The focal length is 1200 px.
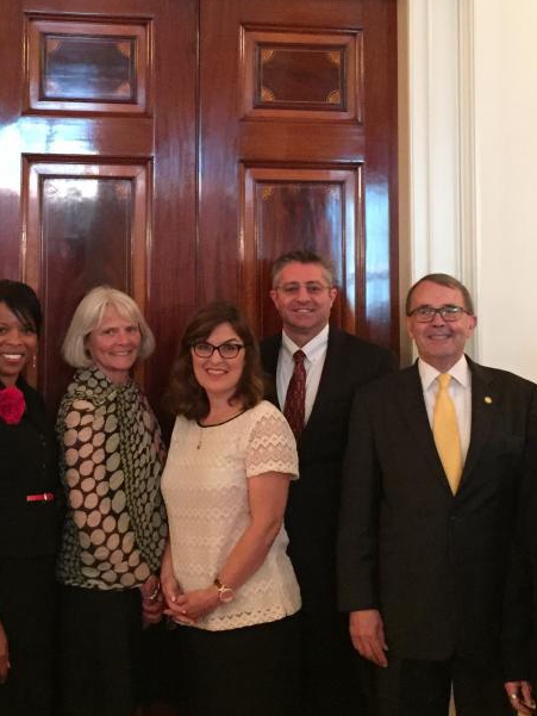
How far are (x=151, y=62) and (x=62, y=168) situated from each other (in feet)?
1.43

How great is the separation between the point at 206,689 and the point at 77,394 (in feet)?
2.64

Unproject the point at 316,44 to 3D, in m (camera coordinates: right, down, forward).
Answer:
(0.16, -1.01, 3.78)

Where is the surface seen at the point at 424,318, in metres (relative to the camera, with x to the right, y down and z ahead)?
(0.40, -0.10, 3.13)

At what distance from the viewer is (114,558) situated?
3.12 meters

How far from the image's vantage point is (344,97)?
3.81 meters

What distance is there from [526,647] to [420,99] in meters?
1.68

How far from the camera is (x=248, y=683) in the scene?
307cm

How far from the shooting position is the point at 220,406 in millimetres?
3099

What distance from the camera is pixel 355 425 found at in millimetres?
3183

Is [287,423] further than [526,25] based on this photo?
No

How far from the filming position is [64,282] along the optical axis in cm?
361

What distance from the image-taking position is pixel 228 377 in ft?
10.1

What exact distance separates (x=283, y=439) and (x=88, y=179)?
1.12m

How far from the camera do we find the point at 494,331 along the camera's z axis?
3.76 m

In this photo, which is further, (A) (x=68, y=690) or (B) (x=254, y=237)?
(B) (x=254, y=237)

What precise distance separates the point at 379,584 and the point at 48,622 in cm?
85

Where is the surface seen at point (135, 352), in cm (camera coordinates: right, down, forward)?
(-36, -2, 323)

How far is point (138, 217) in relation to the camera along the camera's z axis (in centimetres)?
366

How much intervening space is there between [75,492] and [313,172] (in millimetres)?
1316
